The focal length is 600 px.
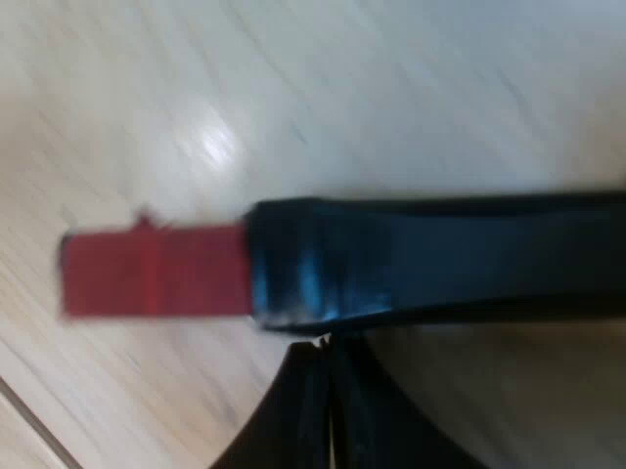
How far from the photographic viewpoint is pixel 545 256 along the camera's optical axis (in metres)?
0.096

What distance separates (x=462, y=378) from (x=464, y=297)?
0.028 m

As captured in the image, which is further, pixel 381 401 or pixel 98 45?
pixel 98 45

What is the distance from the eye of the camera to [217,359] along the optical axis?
14.2 cm

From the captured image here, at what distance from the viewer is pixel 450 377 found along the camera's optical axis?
0.122 metres

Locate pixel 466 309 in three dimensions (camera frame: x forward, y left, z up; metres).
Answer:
(0.101, -0.024, -0.011)

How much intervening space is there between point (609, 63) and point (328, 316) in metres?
0.067

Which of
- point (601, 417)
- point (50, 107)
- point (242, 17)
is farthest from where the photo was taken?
point (50, 107)

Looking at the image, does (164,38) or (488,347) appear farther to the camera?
(164,38)

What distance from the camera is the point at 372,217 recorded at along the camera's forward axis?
102mm

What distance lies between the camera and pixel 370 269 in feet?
0.336

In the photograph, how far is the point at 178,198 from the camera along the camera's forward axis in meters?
0.142

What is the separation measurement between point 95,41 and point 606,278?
12.6 centimetres

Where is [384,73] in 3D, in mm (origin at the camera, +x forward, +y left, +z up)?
(122, -13, 35)

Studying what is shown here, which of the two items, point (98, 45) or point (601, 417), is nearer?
point (601, 417)

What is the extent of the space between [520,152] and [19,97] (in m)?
0.127

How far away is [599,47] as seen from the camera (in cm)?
10.7

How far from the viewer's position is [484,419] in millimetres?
120

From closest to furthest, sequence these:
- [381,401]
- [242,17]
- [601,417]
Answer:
[381,401] < [601,417] < [242,17]

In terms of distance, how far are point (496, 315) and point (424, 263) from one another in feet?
0.049

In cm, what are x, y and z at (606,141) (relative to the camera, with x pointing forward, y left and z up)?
(10.8, -5.1, 1.9)

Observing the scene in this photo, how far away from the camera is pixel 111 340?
0.153 metres
